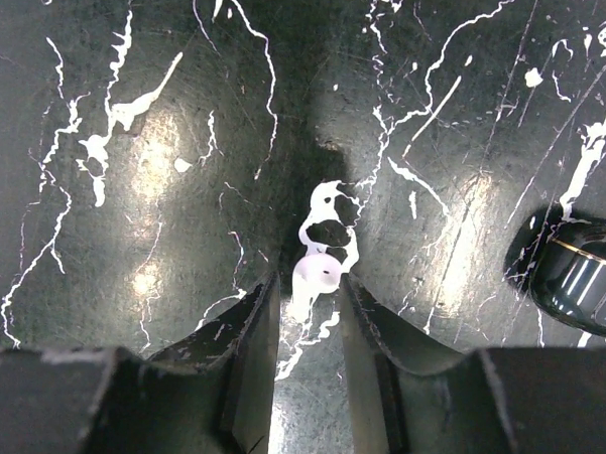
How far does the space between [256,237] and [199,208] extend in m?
0.03

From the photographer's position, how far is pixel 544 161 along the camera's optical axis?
0.15 m

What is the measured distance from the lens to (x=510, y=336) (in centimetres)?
17.5

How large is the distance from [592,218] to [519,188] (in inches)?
1.45

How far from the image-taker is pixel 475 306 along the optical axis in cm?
17.0

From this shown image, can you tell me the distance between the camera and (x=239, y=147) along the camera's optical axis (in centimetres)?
14.8

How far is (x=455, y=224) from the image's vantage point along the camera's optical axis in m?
0.16

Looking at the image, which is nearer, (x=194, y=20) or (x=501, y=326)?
(x=194, y=20)

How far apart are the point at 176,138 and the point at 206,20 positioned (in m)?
0.04

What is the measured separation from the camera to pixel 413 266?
16.4cm

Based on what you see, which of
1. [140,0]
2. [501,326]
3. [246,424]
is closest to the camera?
[246,424]

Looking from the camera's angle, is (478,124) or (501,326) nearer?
(478,124)

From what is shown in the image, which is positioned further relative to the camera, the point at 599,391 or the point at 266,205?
the point at 266,205

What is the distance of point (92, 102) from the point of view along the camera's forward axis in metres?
0.14

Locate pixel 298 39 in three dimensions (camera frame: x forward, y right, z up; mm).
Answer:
(139, -1, 66)

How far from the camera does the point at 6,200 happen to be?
149 millimetres

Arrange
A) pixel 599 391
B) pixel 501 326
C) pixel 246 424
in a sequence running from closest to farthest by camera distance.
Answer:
pixel 599 391, pixel 246 424, pixel 501 326

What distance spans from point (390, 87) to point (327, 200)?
0.159ft

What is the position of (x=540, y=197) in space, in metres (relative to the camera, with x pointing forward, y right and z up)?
(0.158, 0.098, 0.012)

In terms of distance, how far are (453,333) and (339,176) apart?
0.09 metres

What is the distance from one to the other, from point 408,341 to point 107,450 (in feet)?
0.20

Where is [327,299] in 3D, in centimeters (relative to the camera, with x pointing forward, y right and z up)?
(16.6, 1.0, -3.0)

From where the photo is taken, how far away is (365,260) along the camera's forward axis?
6.37 inches
